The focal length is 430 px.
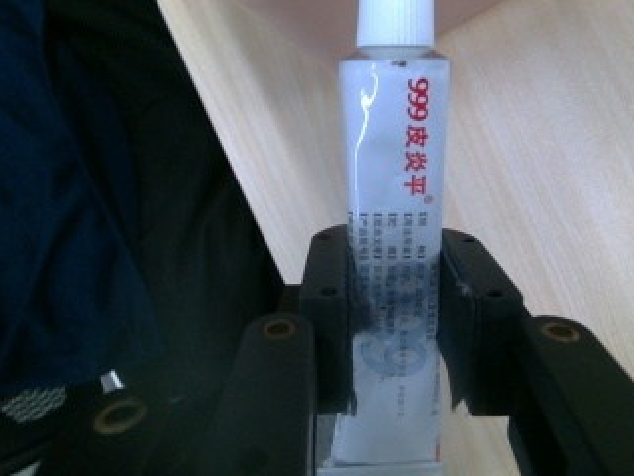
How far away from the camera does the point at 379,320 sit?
3.88 inches

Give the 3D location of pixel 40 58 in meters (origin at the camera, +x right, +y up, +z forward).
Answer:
(-0.200, 0.131, 0.331)

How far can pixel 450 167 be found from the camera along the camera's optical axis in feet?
0.721

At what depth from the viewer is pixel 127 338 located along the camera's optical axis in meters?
0.364

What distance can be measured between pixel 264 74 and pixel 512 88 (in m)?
0.134

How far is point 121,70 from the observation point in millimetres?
350

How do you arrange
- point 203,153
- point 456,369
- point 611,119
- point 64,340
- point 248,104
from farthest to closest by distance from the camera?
point 64,340, point 203,153, point 248,104, point 611,119, point 456,369

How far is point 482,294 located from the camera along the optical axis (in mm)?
73

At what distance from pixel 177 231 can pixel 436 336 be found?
273mm

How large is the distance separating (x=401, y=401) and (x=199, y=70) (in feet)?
0.742

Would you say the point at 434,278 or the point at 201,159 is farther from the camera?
the point at 201,159

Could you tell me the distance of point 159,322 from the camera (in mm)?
350

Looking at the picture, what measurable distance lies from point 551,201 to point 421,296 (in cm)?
14.9

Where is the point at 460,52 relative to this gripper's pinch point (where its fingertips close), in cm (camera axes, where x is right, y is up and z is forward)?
(5.4, 10.0, 9.9)

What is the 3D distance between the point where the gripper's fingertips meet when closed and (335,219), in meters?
0.134

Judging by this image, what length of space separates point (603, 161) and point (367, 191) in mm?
168

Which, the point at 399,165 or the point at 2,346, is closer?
the point at 399,165

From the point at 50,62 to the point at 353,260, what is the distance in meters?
0.344

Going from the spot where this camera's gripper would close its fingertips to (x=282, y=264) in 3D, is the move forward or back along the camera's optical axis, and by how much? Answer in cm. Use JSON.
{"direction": "forward", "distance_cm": 14.8}

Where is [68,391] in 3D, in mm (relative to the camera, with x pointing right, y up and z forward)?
(-236, -147, 431)

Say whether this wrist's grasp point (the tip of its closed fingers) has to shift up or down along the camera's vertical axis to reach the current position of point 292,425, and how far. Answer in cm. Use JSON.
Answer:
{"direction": "down", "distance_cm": 1.6}

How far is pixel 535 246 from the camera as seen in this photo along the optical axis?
0.211m

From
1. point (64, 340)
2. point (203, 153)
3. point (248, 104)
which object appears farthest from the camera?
point (64, 340)

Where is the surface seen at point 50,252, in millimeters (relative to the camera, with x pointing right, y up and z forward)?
(-194, -11, 331)

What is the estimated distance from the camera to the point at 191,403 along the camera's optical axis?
6.1cm

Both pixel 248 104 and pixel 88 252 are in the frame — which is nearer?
pixel 248 104

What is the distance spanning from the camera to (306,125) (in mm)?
243
